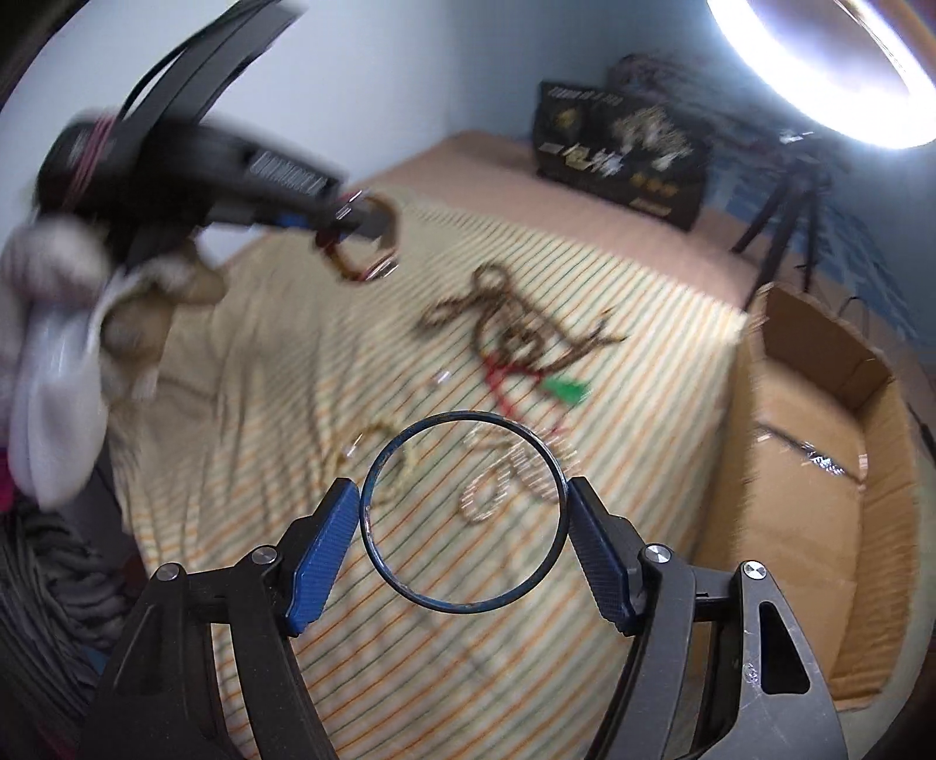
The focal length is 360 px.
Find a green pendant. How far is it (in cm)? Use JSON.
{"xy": [570, 391], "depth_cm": 21.9}
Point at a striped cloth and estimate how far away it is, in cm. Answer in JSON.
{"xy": [268, 381], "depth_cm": 25.0}
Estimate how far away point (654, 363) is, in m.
0.229
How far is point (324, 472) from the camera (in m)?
0.204
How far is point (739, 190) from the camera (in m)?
0.483
